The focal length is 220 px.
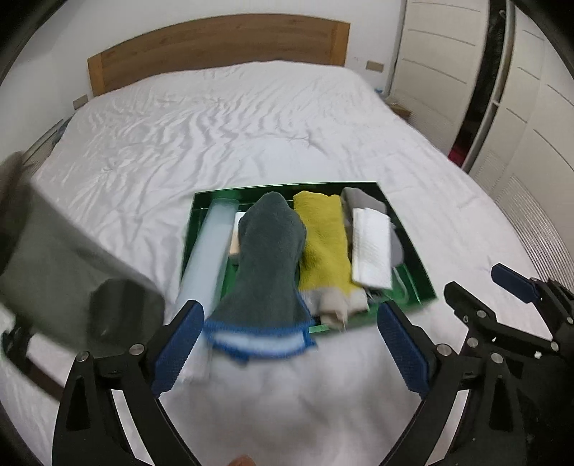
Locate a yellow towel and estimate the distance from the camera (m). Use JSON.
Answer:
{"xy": [323, 244], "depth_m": 0.248}

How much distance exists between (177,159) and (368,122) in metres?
0.549

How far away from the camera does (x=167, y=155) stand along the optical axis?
0.398 meters

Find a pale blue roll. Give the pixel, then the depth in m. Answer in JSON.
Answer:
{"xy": [208, 251], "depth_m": 0.243}

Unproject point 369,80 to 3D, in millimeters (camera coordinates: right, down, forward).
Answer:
(610, -1211, 1224)

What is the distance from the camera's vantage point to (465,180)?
42.2 cm

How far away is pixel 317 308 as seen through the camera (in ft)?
0.650

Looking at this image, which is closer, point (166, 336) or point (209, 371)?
point (166, 336)

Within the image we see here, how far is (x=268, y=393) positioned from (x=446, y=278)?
27.3 cm

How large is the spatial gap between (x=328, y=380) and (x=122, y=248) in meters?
0.306

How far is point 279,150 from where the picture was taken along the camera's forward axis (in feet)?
1.376

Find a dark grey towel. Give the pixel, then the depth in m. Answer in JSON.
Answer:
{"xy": [269, 258], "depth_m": 0.197}

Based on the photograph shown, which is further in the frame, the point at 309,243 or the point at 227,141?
the point at 227,141

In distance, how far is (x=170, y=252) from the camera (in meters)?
0.258

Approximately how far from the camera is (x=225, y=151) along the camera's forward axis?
0.409 meters

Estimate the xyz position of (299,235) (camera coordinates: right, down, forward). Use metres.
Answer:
(0.012, -0.008, 0.225)

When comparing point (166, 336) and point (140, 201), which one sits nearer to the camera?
point (166, 336)

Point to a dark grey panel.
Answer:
(54, 258)

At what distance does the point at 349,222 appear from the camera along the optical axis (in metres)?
0.272

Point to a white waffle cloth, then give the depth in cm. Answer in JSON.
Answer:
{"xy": [371, 247], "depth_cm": 24.0}

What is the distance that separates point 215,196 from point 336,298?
0.221m

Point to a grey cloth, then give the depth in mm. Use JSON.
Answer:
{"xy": [362, 199], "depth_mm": 285}

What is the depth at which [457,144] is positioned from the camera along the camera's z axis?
3.194ft
